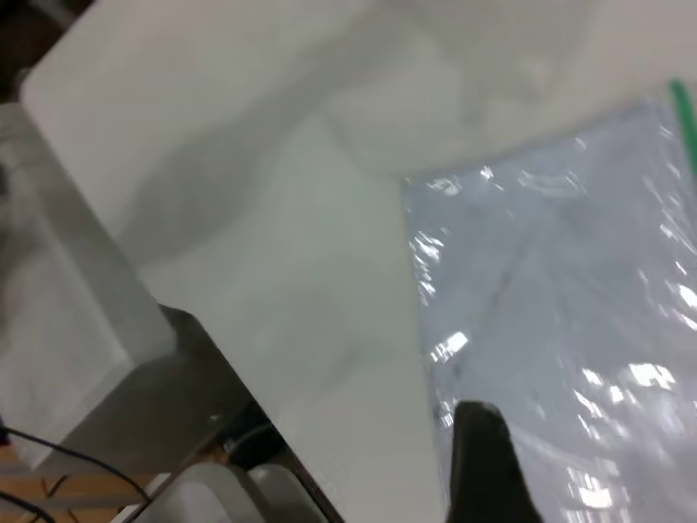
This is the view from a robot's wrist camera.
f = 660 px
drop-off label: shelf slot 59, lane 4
I wonder if the surface at (350, 32) is further away from the camera than the bag located at (566, 305). Yes or no? Answer: Yes
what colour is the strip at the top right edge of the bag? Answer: green
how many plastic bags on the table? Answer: just one
For the surface at (171, 145) and the surface at (150, 404), whose distance to the camera is larger? Answer: The surface at (150, 404)
Any idea how far the surface at (553, 279) is from the bag located at (566, 305)? Answer: Around 0.022 metres
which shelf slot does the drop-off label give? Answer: slot 59
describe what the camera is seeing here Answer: A clear plastic bag with something grey-blue inside lies on a white tabletop, with a dark gripper tip at the bottom edge and some cables and boxy grey-white items off to the lower left.
